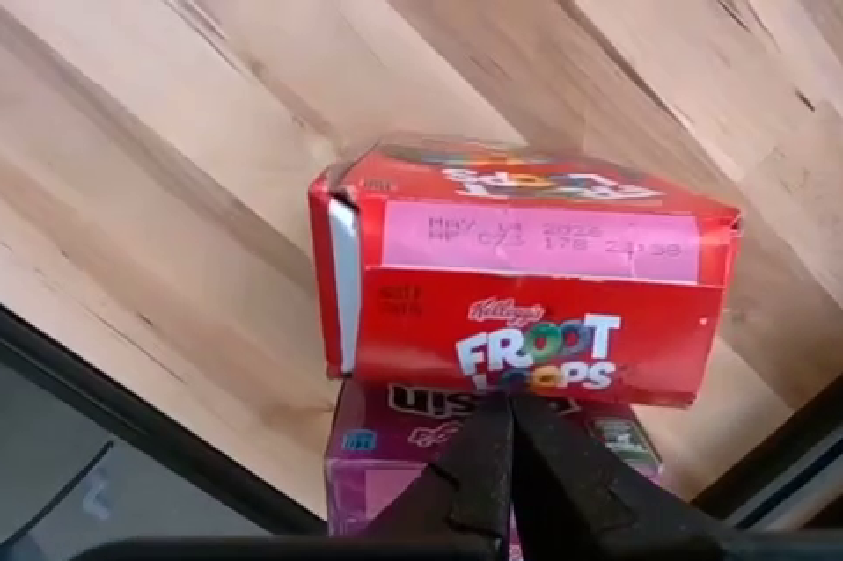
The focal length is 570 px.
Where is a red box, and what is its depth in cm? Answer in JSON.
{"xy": [525, 264], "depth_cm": 9.8}
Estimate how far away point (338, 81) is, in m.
0.202
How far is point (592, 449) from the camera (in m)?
0.080
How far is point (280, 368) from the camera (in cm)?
23.9
